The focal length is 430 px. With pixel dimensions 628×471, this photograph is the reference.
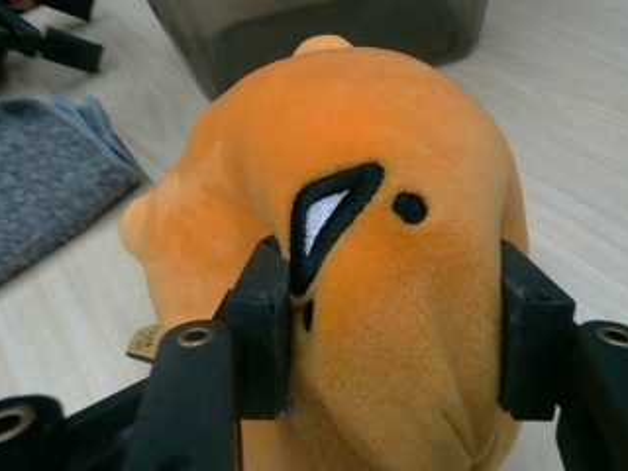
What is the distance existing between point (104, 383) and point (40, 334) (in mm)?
51

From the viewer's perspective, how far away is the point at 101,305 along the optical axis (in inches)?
8.96

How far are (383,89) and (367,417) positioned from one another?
63mm

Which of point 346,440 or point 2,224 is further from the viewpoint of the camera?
point 2,224

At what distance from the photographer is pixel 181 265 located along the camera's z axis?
10.4 centimetres

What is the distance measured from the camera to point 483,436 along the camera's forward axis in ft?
0.24

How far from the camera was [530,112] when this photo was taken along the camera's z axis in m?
0.25

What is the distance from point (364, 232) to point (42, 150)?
292 millimetres

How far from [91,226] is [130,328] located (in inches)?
3.18

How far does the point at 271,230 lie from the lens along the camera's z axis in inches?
3.50

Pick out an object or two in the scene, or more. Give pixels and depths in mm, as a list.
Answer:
- plush toy (371,177): 78 mm

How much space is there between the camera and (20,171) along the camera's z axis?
0.28m

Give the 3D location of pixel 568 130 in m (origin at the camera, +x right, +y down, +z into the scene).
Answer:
(0.147, -0.061, 0.235)

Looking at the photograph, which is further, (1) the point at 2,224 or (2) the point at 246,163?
(1) the point at 2,224

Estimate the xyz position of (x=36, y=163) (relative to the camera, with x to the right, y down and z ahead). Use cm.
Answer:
(-17.8, -4.6, 28.6)

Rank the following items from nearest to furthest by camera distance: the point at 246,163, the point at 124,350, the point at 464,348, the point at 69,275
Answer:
the point at 464,348
the point at 246,163
the point at 124,350
the point at 69,275

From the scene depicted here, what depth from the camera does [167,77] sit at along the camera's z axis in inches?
13.49

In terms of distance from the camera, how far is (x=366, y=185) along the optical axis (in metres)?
0.08
